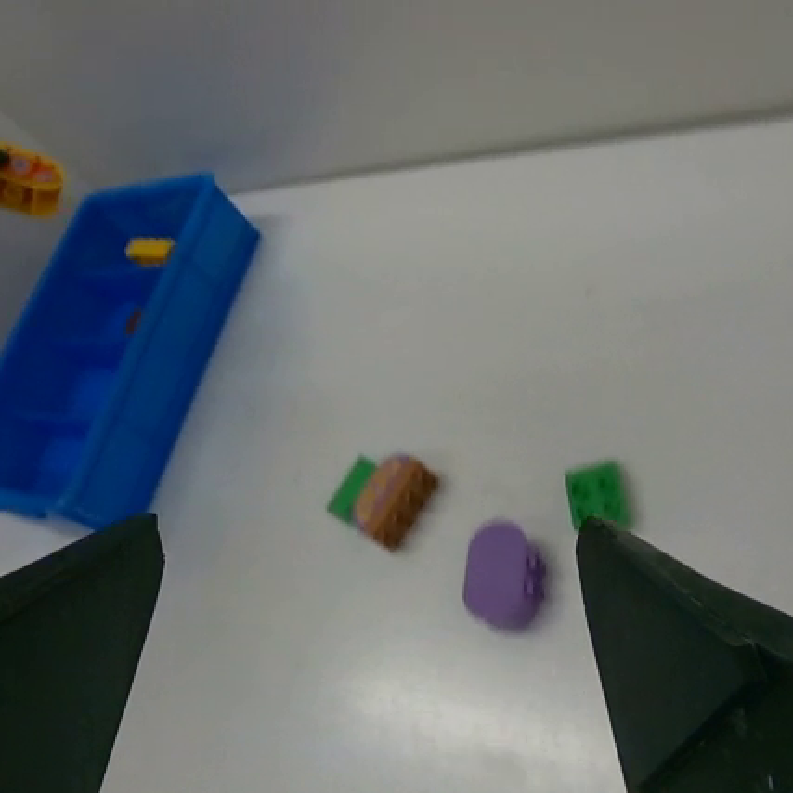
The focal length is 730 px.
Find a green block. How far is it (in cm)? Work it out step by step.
Position in the image: (595, 487)
Opposite edges: (569, 504), (625, 493)
Apparent size = √((625 − 569)² + (504 − 493)²) = 57 px
Physical size ≈ 3.4 cm
Depth = focal length × physical size ÷ apparent size = 730 × 3.4 ÷ 57 = 43.5 cm
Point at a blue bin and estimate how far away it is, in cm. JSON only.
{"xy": [71, 428], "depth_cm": 71.7}
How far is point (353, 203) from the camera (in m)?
0.702
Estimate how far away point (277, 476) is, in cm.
59.2
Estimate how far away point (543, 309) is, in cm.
54.5
